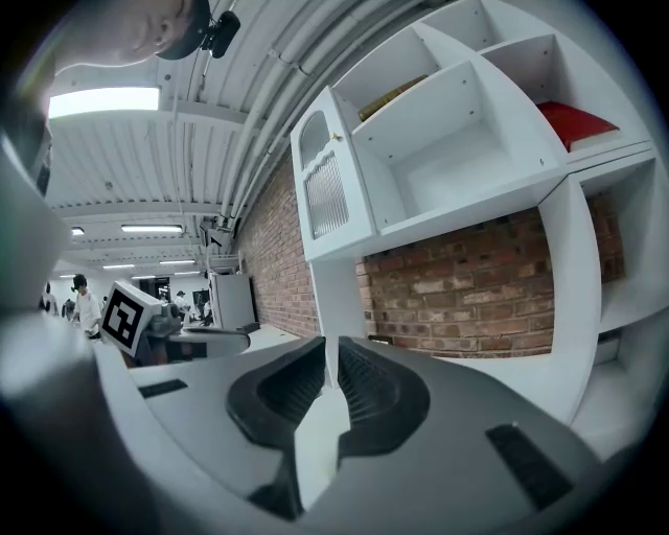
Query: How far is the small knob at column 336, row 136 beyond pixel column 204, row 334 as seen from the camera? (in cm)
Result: 24.2 cm.
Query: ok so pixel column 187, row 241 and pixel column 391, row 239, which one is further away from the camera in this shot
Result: Pixel column 187, row 241.
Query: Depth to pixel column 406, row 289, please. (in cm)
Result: 61.4 cm.
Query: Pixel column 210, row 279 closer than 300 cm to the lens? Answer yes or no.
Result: Yes.
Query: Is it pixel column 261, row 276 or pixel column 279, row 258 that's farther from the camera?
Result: Pixel column 261, row 276.
